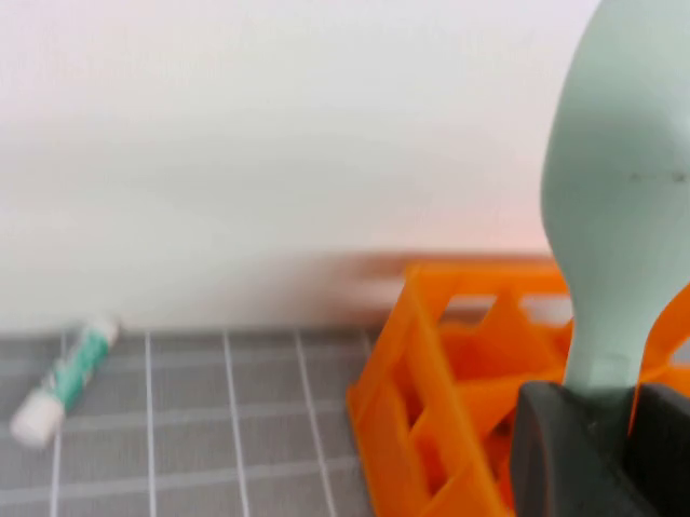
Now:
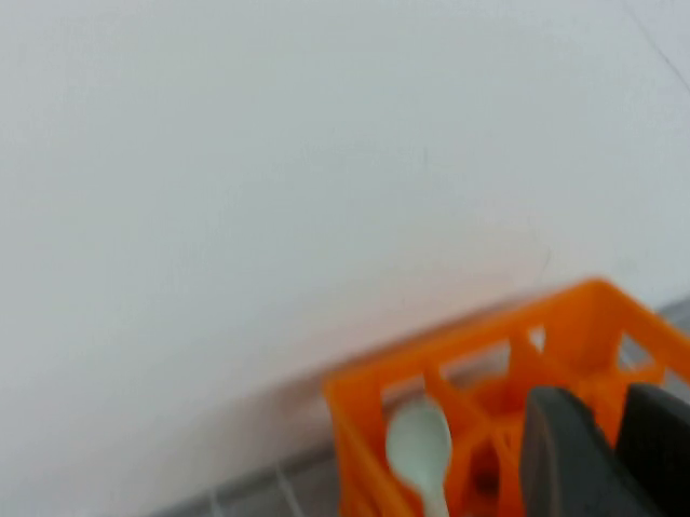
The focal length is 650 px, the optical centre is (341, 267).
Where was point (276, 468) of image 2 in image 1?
[295, 331]
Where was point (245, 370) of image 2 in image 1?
[318, 224]
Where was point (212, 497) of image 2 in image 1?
[224, 334]
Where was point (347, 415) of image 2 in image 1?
[415, 305]
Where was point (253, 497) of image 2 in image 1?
[265, 349]
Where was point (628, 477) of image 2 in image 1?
on the gripper
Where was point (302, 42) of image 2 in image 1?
out of view
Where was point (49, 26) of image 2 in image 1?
out of view
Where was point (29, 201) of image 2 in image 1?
out of view
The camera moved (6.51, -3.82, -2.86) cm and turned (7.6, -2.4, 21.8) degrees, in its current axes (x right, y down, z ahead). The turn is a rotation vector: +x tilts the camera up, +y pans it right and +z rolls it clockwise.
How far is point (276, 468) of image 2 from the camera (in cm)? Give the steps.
Same point in image 1: (295, 331)
Lens distortion: small
With the camera's turn undone = (295, 331) rotated by (-7.6, 2.4, -21.8) degrees = (365, 425)
Parallax in x = 365 - 276 = 89 px
Pixels from centre = 365 - 341 = 24 px
Depth = (focal length * move right - pixels from centre * move ahead) / parallax = (650 * 6.51 - 24 * (-2.86)) / 89 = (4231.5 - (-68.64)) / 89 = 4300.14 / 89 = 48.3 cm
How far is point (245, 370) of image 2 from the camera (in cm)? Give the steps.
Same point in image 1: (318, 224)
Lens distortion: small
With the camera's turn undone = (318, 224) rotated by (-7.6, 2.4, -21.8) degrees = (347, 315)
Parallax in x = 347 - 245 = 102 px
Pixels from centre = 347 - 341 = 6 px
Depth = (focal length * move right - pixels from centre * move ahead) / parallax = (650 * 6.51 - 6 * (-2.86)) / 102 = (4231.5 - (-17.16)) / 102 = 4248.66 / 102 = 41.7 cm
